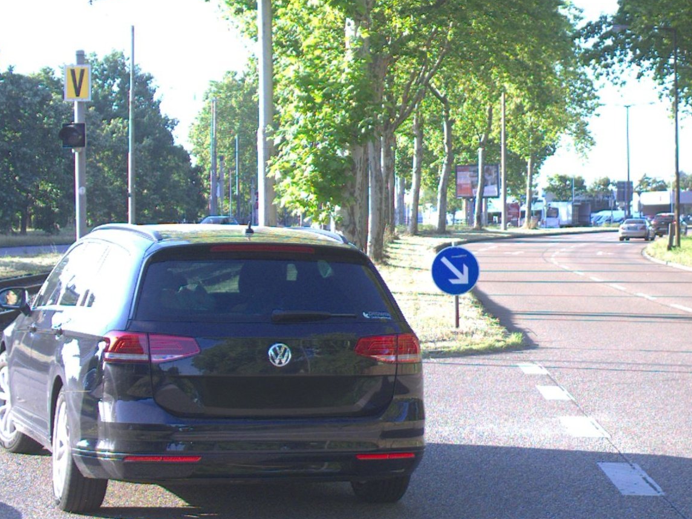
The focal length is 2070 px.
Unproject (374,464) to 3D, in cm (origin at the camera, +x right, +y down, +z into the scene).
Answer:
(13, 93, 952)

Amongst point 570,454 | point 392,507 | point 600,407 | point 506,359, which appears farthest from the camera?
point 506,359

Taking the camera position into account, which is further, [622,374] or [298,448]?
[622,374]

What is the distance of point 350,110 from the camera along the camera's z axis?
3607cm

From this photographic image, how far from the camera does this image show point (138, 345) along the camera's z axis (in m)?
9.57

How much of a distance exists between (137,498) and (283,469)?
672 millimetres

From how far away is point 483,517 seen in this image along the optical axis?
1047 centimetres

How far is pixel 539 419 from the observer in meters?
15.9

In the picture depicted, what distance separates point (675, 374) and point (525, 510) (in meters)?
10.0

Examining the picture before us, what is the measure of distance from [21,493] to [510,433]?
175 inches

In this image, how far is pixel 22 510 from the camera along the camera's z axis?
422 inches

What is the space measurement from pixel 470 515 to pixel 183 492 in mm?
1874

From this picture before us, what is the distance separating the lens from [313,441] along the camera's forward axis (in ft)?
31.2

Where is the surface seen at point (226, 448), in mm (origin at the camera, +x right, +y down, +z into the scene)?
(-542, 850, 9431)

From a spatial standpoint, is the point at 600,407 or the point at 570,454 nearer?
the point at 570,454

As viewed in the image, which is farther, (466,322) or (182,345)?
(466,322)

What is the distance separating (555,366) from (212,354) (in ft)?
41.1

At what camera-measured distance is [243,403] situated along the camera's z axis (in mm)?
9155

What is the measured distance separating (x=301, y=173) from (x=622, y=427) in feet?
68.1

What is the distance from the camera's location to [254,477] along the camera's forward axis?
30.9 feet

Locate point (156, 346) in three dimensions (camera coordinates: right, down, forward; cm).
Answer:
(-86, 39, 943)

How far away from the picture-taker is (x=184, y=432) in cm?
939

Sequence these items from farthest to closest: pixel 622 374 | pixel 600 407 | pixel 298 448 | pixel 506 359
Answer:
1. pixel 506 359
2. pixel 622 374
3. pixel 600 407
4. pixel 298 448
